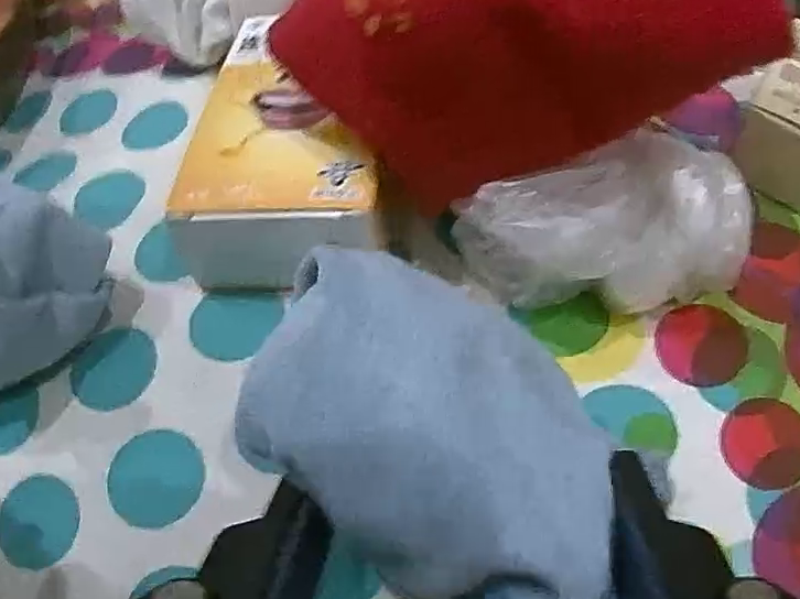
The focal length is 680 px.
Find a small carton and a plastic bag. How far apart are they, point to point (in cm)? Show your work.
Small carton: at (268, 185), depth ≈ 15.0 cm
Plastic bag: at (647, 219), depth ≈ 14.1 cm
Offset across the image ≈ 8.5 cm
Depth offset = 15.0 - 14.1 = 0.9 cm
Total distance = √(offset across the image² + depth offset²) = √(8.5² + 0.9²) = 8.5 cm
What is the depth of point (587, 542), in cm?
9.5
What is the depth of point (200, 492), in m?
0.14
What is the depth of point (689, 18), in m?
0.10
